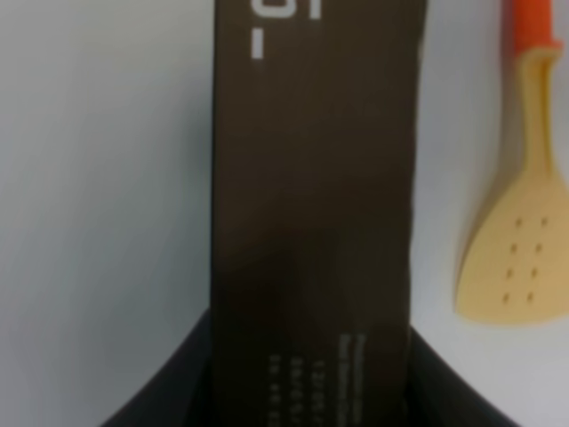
depth order the dark brown carton at x=311, y=197 vs the spatula at x=515, y=258 - farther: spatula
camera depth of the point at x=429, y=287 (cm): 20.6
viewer distance to the point at x=528, y=365 (cm): 21.5
depth order the point at x=58, y=78 vs the point at x=311, y=302 - farther: point at x=58, y=78
the spatula at x=515, y=258 distance from the point at x=429, y=287 (cm): 3.4
the point at x=61, y=240 depth from viewpoint (cm): 19.4
